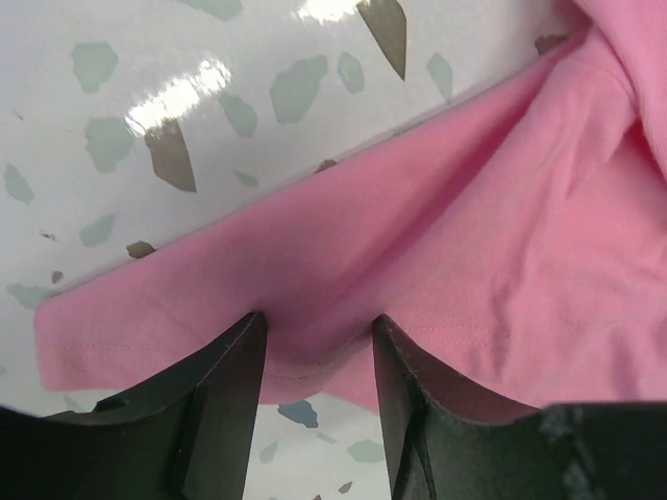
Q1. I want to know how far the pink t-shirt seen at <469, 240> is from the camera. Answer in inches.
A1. It's roughly 5.8 in from the lens.

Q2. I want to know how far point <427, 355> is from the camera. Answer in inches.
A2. It's roughly 4.0 in from the lens.

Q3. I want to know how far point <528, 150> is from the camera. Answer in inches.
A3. It's roughly 5.2 in from the lens.

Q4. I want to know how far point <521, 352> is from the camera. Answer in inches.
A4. It's roughly 6.9 in from the lens.

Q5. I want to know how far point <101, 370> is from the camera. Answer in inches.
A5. It's roughly 6.0 in from the lens.

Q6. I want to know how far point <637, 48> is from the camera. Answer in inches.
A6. It's roughly 4.7 in from the lens.

